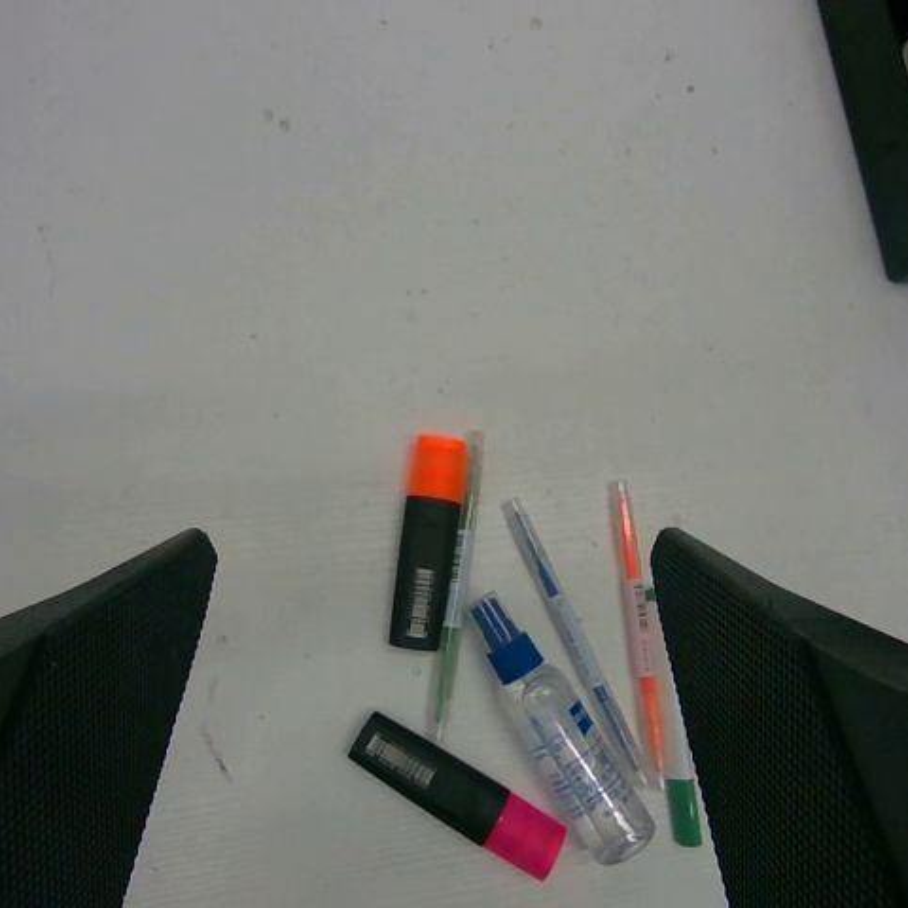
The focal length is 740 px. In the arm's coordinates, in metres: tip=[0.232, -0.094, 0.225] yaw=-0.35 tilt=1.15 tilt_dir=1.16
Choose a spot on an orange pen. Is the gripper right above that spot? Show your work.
Orange pen: at (623, 509)
Spot straight below the gripper: (377, 646)
Gap right in the picture ≈ 0.125 m
Gap up in the picture ≈ 0.071 m
Picture right, in the arm's axes = (cos(yaw), sin(yaw)) = (cos(-0.35), sin(-0.35)) = (0.939, -0.343)
Picture up, in the arm's axes = (-sin(yaw), cos(yaw)) = (0.343, 0.939)
Move = gap right × picture right + gap up × picture up = 0.125 × (0.939, -0.343) + 0.071 × (0.343, 0.939) = (0.142, 0.024) m
Target = tip + move = (0.232, -0.094) + (0.142, 0.024) = (0.374, -0.070) m
Length of the move = √(0.142² + 0.024²) = 0.144 m
Lined up (within 0.02 m)? 0.144 ≥ 0.02, so no
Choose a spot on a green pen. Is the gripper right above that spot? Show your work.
Green pen: at (458, 587)
Spot straight below the gripper: (377, 646)
Gap right in the picture ≈ 0.038 m
Gap up in the picture ≈ 0.029 m
Picture right, in the arm's axes = (cos(yaw), sin(yaw)) = (cos(-0.35), sin(-0.35)) = (0.939, -0.343)
Picture up, in the arm's axes = (-sin(yaw), cos(yaw)) = (0.343, 0.939)
Move = gap right × picture right + gap up × picture up = 0.038 × (0.939, -0.343) + 0.029 × (0.343, 0.939) = (0.046, 0.014) m
Target = tip + move = (0.232, -0.094) + (0.046, 0.014) = (0.278, -0.080) m
Length of the move = √(0.046² + 0.014²) = 0.048 m
Lined up (within 0.02 m)? 0.048 ≥ 0.02, so no
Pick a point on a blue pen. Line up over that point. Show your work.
Blue pen: at (568, 623)
Spot straight below the gripper: (377, 646)
Gap right in the picture ≈ 0.092 m
Gap up in the picture ≈ 0.012 m
Picture right, in the arm's axes = (cos(yaw), sin(yaw)) = (cos(-0.35), sin(-0.35)) = (0.939, -0.343)
Picture up, in the arm's axes = (-sin(yaw), cos(yaw)) = (0.343, 0.939)
Move = gap right × picture right + gap up × picture up = 0.092 × (0.939, -0.343) + 0.012 × (0.343, 0.939) = (0.091, -0.020) m
Target = tip + move = (0.232, -0.094) + (0.091, -0.020) = (0.323, -0.114) m
Length of the move = √(0.091² + (-0.020)²) = 0.093 m
Lined up to begin with (within 0.02 m)? 0.093 ≥ 0.02, so no
